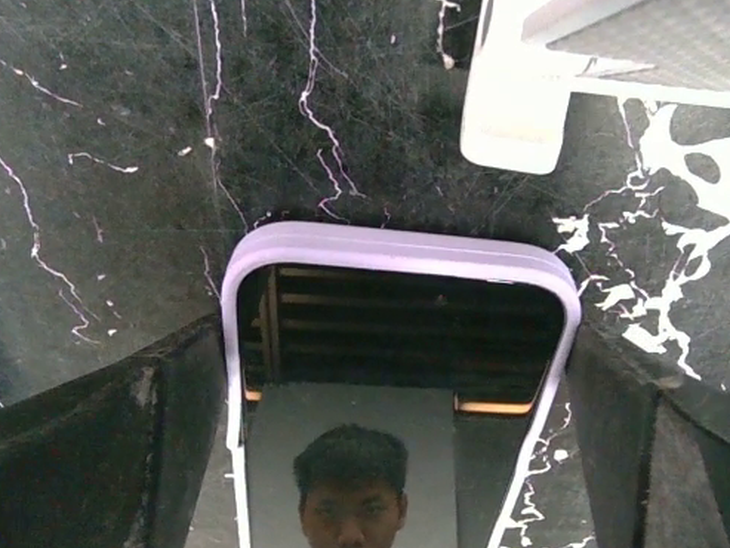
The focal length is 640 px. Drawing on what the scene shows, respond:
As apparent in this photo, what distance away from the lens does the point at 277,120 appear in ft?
0.40

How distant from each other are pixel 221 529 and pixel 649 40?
20.1cm

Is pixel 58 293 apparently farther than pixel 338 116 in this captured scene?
Yes

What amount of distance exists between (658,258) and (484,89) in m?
0.07

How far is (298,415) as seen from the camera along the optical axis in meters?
0.15

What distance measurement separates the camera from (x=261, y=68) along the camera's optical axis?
116 mm

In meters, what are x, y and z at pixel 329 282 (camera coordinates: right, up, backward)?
(-0.007, -0.002, -0.131)

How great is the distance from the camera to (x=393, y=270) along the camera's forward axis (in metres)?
0.13

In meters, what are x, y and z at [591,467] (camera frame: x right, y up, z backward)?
(0.043, -0.036, -0.118)

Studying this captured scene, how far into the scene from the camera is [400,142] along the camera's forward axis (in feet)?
0.40

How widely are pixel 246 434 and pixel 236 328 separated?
1.33 inches

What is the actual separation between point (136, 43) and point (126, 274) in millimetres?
54

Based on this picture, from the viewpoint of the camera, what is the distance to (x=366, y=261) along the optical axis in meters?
0.13

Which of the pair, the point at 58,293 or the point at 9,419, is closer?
the point at 9,419

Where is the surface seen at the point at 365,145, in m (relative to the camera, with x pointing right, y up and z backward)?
(0.000, 0.025, -0.124)

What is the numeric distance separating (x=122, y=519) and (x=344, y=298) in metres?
0.06

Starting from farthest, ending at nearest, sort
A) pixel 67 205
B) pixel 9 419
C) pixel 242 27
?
pixel 67 205
pixel 242 27
pixel 9 419

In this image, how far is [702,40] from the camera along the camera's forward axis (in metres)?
0.05

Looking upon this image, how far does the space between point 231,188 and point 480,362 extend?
0.07 meters

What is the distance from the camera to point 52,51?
117mm

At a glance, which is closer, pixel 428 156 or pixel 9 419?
pixel 9 419

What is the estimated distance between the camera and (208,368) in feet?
0.43

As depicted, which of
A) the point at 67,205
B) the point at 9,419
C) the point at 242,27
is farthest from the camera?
the point at 67,205
